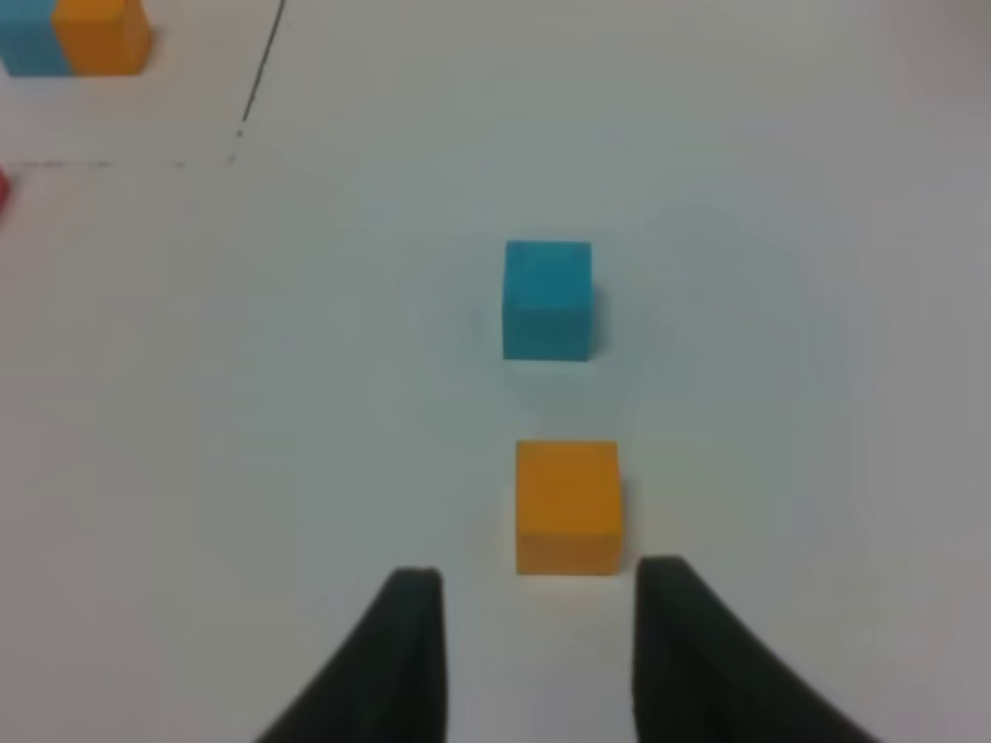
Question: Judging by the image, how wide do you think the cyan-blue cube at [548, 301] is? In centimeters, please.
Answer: 3.9 cm

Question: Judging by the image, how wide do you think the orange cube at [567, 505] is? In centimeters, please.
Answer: 4.0 cm

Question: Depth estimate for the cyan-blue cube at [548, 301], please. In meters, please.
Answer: 0.408 m

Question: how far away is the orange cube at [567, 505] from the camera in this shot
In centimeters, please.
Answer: 35.1 cm

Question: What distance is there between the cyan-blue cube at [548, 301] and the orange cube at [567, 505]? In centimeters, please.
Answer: 9.9 cm

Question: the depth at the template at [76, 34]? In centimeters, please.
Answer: 54.7 cm

